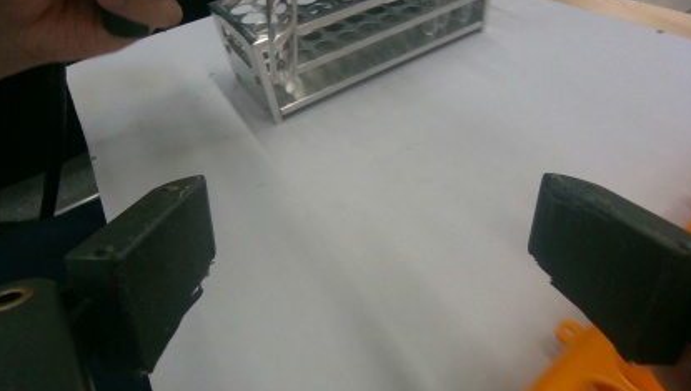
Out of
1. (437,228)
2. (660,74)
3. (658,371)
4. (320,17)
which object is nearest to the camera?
(658,371)

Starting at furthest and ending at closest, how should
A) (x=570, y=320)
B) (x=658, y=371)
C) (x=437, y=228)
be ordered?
(x=437, y=228) > (x=570, y=320) > (x=658, y=371)

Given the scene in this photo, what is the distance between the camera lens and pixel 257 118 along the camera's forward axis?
1.042 ft

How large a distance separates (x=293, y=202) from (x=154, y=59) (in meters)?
0.294

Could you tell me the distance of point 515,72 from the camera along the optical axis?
1.054ft

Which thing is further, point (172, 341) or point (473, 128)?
point (473, 128)

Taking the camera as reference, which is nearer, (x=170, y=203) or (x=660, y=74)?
(x=170, y=203)

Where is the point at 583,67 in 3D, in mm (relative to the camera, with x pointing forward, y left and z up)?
(316, -210, 113)

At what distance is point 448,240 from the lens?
0.712ft

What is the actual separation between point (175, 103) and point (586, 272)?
1.188 feet

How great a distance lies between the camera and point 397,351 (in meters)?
0.179

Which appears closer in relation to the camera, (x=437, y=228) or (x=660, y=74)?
(x=437, y=228)

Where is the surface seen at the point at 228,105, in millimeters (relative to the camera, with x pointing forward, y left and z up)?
(336, 108, 84)

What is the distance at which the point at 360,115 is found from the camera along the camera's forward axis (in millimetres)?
305

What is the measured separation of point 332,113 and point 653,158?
0.233 meters

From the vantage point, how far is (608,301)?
7.0 cm

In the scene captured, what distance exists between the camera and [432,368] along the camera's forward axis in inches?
6.77

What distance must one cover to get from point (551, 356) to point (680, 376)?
0.402 ft

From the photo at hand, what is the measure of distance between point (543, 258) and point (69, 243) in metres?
0.350

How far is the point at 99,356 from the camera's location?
0.063 metres

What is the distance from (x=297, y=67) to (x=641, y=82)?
28.1 centimetres

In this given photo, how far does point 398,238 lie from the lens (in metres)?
0.221

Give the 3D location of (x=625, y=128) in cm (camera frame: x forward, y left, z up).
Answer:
(26.1, -20.4, 4.9)
